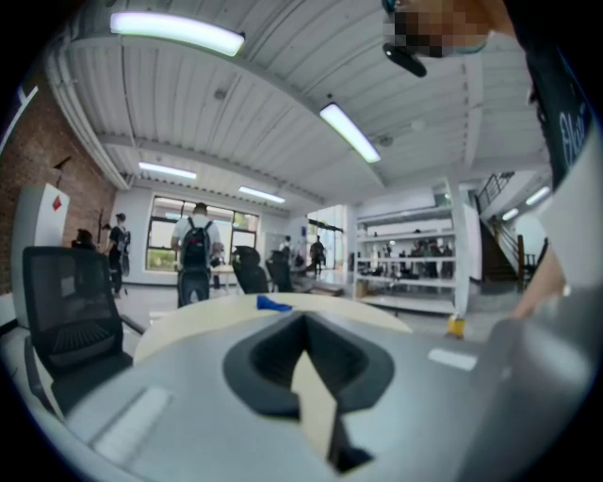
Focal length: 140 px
The distance between the camera and the spot at <322, 220> comes out to 521 centimeters.
Looking through the camera, the spot at <388, 180> is about 297 centimeters away.
The image puts the spot at <427, 281> at a depth of 184 centimeters.
From the lens, the spot at <335, 198> is about 414 centimeters away.
From where the picture was taken, the spot at <358, 152> is about 204 centimeters away.
